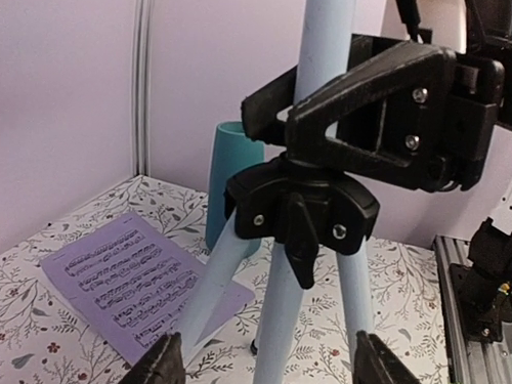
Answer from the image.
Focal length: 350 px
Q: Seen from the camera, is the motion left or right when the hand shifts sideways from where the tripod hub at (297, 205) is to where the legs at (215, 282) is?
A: left
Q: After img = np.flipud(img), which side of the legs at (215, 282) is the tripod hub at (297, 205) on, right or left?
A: right
